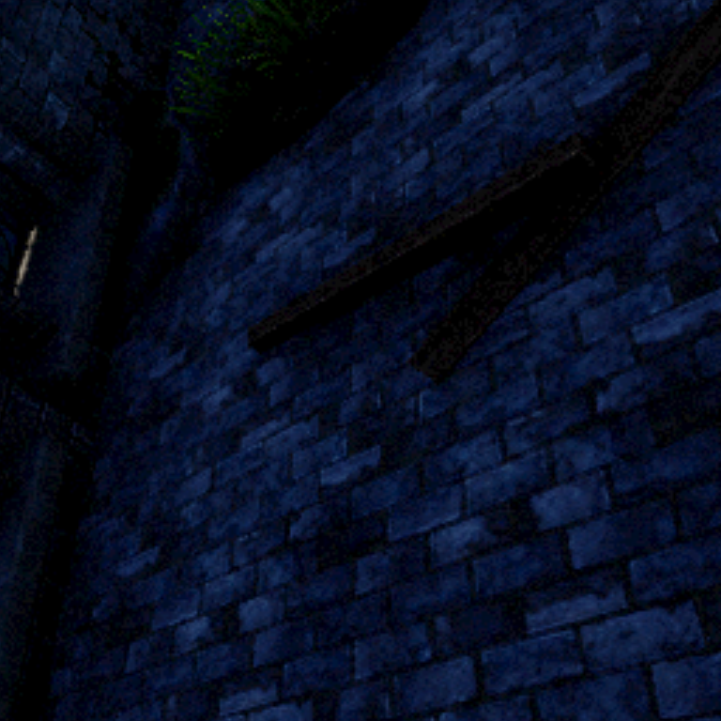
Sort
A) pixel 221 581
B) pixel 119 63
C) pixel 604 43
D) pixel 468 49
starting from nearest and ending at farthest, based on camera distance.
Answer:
pixel 221 581 → pixel 604 43 → pixel 468 49 → pixel 119 63

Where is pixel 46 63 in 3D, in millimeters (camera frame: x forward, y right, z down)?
(7471, -2627, -2438)

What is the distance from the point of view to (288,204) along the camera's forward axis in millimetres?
5982

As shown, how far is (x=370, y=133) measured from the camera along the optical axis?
578 centimetres

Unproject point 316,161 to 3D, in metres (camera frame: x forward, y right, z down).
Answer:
(6.04, -0.32, -1.25)

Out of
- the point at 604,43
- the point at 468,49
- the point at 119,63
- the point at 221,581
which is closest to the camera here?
the point at 221,581

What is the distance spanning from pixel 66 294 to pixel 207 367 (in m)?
1.27

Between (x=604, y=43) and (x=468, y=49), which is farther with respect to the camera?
(x=468, y=49)

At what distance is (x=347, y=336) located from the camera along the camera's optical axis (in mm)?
4791

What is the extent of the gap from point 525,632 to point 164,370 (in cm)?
339

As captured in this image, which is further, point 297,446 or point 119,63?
point 119,63

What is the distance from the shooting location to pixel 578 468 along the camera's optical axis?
136 inches

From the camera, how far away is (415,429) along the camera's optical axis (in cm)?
409

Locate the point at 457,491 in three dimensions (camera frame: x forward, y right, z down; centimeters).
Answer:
(374, 37, 55)

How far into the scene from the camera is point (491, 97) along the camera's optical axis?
5152 millimetres

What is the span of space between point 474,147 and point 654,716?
3.10 m

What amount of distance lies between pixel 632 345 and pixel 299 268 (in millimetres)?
2332

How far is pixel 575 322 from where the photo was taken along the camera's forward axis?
387cm

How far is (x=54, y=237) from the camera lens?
6.67m

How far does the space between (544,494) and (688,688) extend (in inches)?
35.2

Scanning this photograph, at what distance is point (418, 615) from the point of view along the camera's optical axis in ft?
11.5

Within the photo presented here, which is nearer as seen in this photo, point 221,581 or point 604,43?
point 221,581

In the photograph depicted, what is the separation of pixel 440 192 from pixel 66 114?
12.4ft
